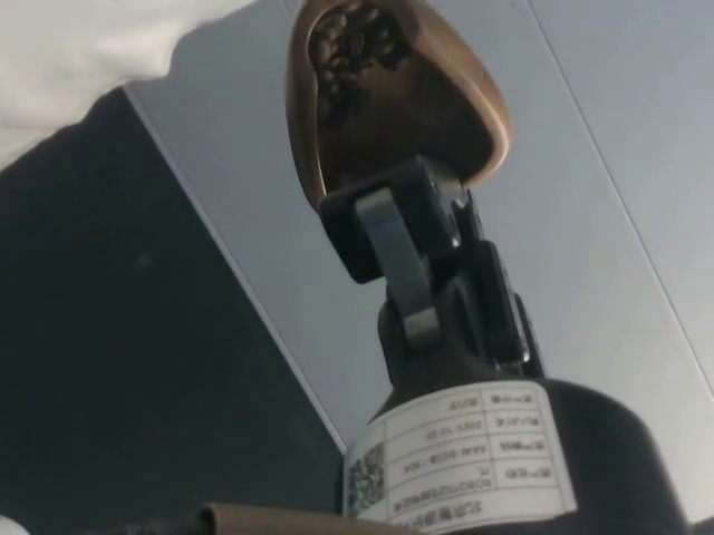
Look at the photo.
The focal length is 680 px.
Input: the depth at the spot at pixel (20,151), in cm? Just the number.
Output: 84.1
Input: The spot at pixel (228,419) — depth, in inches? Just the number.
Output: 62.3
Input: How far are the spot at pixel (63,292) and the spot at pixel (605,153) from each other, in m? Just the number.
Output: 1.119
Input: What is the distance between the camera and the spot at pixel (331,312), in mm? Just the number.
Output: 1601
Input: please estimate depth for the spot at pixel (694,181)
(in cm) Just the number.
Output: 130.3
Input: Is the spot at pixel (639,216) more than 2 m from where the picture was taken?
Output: no
